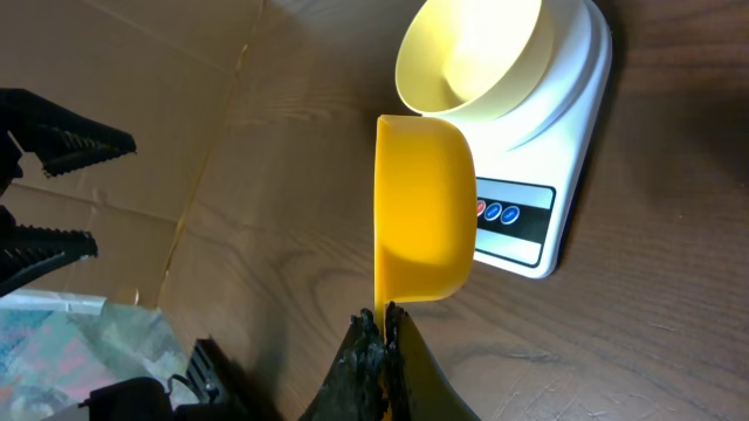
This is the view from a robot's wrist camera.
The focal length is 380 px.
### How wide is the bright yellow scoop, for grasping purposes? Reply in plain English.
From the image, the width of the bright yellow scoop is estimated at 2.8 centimeters.

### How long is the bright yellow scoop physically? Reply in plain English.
End to end, the bright yellow scoop spans about 5.3 centimeters.

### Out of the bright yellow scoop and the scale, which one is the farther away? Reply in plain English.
Of the two, the bright yellow scoop and the scale, the farther is the scale.

